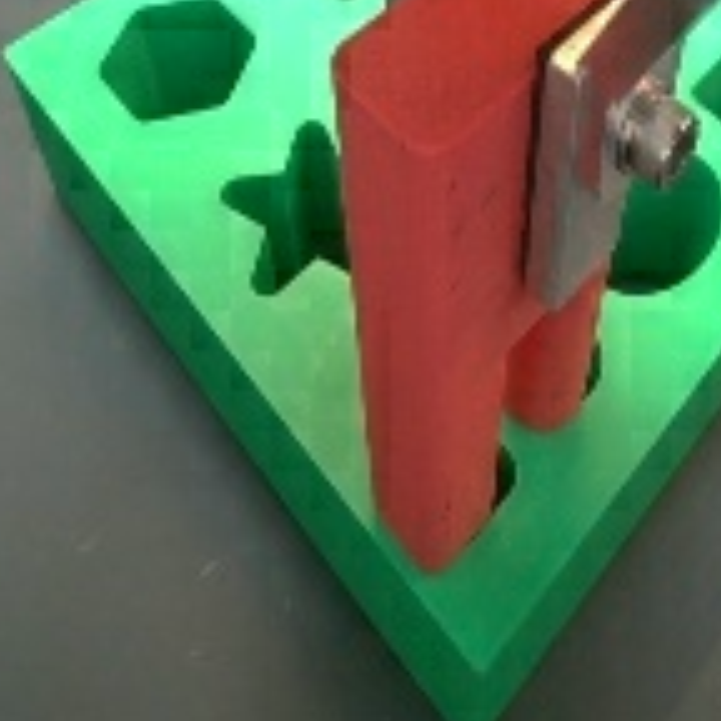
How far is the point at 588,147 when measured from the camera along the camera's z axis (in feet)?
0.373

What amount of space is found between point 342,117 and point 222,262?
11.8 centimetres

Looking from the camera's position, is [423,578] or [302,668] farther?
[302,668]

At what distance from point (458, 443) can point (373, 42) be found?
6.4cm

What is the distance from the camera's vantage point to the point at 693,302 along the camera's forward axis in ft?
0.709

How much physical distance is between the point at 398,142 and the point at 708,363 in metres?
0.134

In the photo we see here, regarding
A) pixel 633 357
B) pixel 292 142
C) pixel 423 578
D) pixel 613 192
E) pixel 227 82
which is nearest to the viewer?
pixel 613 192

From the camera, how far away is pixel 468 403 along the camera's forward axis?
0.151 metres

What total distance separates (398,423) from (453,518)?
2.7cm

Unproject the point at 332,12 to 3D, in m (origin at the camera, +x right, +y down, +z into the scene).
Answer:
(-0.009, -0.094, 0.284)

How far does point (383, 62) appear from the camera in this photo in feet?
0.387

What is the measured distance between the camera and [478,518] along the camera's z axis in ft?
0.605

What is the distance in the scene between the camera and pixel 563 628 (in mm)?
228

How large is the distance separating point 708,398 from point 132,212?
0.586ft

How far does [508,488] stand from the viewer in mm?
205

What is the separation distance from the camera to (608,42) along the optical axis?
0.355ft

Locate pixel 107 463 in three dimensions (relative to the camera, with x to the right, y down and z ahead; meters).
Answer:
(-0.081, 0.025, 0.265)

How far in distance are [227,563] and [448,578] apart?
86 millimetres

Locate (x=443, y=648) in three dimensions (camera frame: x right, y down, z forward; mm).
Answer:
(20, 52, 187)

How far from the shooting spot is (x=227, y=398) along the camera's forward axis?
0.246m

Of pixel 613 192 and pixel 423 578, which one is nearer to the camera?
pixel 613 192

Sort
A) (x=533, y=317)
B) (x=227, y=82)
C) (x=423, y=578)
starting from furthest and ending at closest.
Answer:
(x=227, y=82) → (x=423, y=578) → (x=533, y=317)

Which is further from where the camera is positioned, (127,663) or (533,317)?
(127,663)
